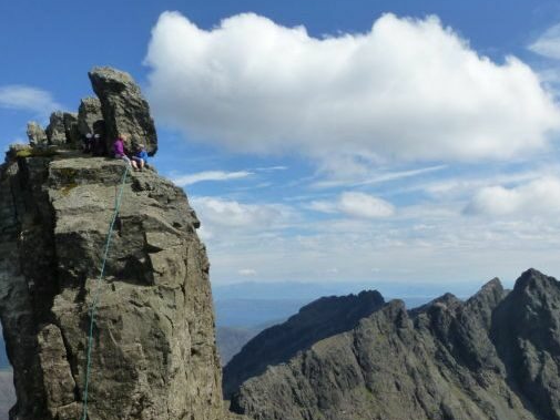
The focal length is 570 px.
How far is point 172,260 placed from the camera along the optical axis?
20.9 m

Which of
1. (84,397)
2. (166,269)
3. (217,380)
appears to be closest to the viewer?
(84,397)

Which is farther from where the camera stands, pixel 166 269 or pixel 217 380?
pixel 217 380

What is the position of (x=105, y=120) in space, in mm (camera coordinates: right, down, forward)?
(-8023, -4120, 26325)

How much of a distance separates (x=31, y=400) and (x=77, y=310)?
3.65 metres

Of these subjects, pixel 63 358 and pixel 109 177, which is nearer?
pixel 63 358

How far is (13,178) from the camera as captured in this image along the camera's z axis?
88.1ft

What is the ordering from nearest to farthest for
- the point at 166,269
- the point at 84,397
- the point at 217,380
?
the point at 84,397 → the point at 166,269 → the point at 217,380

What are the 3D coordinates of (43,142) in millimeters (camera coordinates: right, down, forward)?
(-15031, -4285, 36312)

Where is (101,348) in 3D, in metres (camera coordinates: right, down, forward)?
(-5.67, 4.39, 17.83)

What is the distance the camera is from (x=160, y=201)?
23397mm

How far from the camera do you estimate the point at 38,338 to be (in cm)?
1823

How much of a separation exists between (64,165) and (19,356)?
7751 mm

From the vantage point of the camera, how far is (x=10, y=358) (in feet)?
80.3

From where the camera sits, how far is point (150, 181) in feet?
77.5

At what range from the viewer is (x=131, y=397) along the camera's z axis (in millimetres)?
17551

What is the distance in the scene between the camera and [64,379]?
17745mm

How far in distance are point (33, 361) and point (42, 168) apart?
925 centimetres

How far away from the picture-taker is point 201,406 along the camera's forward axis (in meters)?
22.4

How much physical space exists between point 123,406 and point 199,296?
7155 millimetres

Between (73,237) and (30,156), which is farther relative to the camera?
(30,156)

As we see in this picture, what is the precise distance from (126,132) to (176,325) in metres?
10.3

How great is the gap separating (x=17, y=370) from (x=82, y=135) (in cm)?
1187
